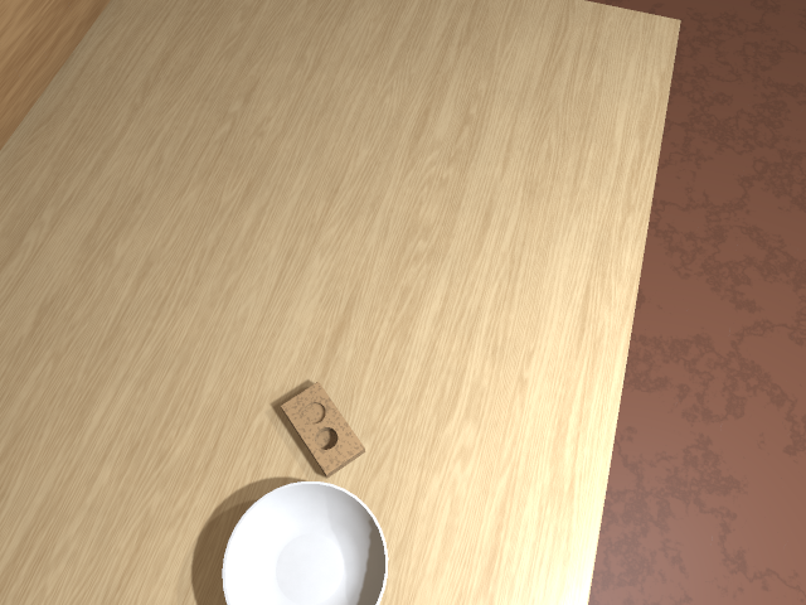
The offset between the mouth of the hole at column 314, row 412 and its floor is 0.2 inches.
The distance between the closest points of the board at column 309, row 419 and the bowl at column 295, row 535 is 1.0 inches.
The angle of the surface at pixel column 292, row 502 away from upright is 41 deg.
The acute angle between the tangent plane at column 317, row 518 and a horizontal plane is 32 deg.
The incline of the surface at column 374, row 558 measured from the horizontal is 51 deg.
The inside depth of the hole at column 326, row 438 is 0.6 inches.
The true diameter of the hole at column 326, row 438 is 1.1 inches.
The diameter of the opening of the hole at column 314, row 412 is 1.1 inches.
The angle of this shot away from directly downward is 28 deg.
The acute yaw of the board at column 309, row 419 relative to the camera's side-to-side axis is 54 deg.
